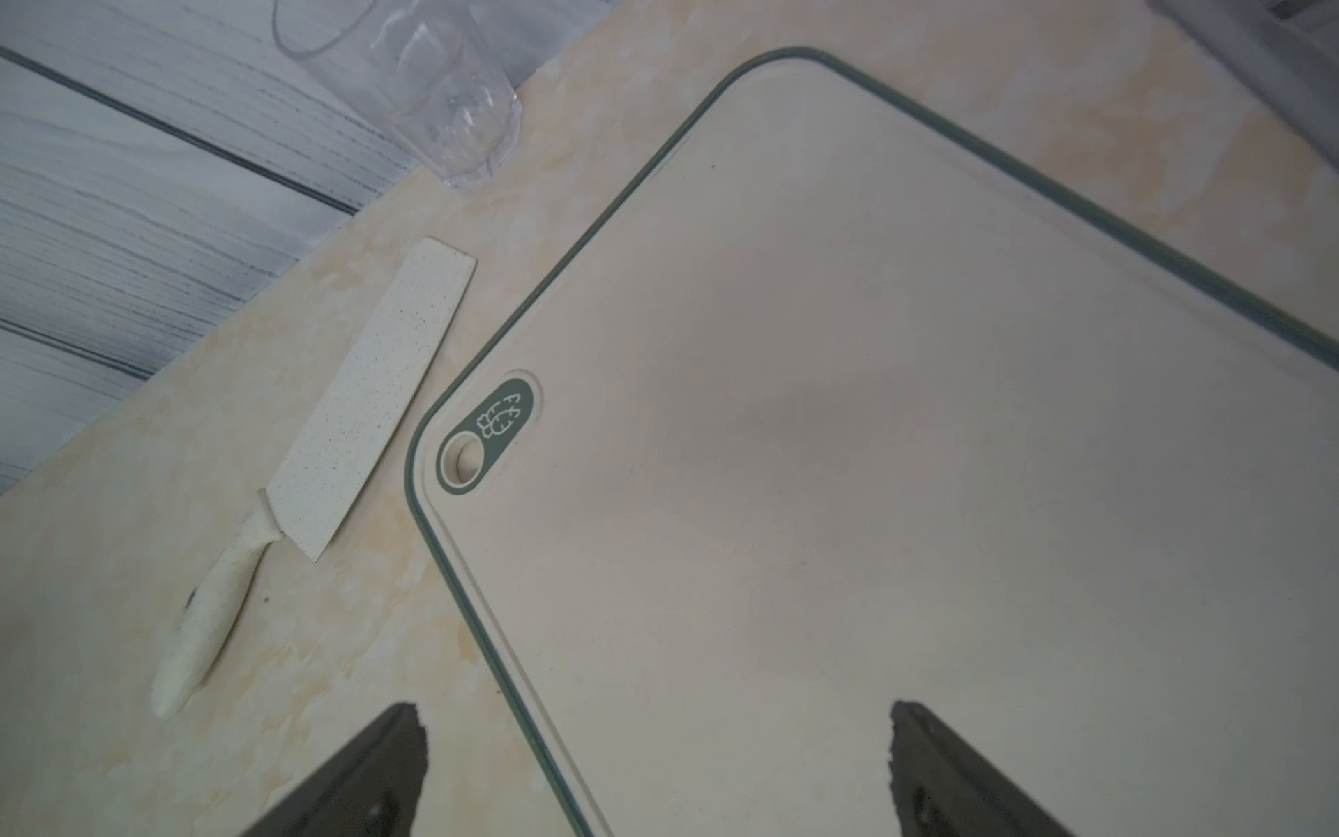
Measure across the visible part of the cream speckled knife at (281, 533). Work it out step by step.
Actual span ≈ 31.9 cm
Opposite edges: (165, 717), (460, 253)
Apparent span = √((460 − 165)² + (717 − 253)²) = 550 px
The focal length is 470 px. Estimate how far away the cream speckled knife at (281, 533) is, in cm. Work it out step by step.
Depth = focal length × actual span / apparent span = 470 × 31.9 / 550 = 27.3 cm
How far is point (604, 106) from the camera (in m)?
0.269
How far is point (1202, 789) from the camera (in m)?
0.131
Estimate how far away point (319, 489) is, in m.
0.280
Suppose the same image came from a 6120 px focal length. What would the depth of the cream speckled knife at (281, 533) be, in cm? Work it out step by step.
Depth = focal length × actual span / apparent span = 6120 × 31.9 / 550 = 355.0 cm
